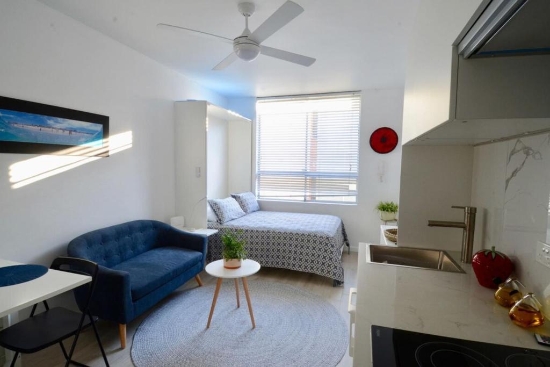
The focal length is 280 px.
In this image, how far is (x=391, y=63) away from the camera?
3.37 metres

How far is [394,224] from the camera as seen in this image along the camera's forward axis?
4395 millimetres

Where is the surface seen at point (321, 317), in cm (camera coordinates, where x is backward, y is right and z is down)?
(-266, 44, 126)

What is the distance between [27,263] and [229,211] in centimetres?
234

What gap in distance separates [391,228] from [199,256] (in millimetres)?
2011

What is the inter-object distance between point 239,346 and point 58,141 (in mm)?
2252

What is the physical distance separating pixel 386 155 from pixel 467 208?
10.0 feet

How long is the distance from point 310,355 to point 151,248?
2059 millimetres

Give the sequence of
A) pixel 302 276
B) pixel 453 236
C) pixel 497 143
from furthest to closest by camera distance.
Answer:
pixel 302 276 > pixel 453 236 > pixel 497 143

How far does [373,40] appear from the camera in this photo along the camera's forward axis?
2.74 m

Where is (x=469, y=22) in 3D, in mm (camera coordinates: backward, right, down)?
(-721, 495, -410)

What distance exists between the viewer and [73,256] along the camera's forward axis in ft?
7.32

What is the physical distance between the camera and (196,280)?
3.34 m

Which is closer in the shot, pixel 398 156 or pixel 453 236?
pixel 453 236

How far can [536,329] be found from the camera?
97 centimetres

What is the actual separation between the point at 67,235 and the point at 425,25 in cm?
299

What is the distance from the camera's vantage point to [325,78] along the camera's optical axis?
398 cm

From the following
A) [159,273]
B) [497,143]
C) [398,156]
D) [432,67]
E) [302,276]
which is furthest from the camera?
[398,156]

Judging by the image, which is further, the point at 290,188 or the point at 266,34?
the point at 290,188

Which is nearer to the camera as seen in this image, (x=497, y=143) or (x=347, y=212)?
(x=497, y=143)

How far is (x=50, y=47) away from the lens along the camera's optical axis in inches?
90.3

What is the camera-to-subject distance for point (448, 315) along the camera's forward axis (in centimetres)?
107

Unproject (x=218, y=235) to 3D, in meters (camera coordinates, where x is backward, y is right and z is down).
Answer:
(-3.84, -0.77, 0.71)
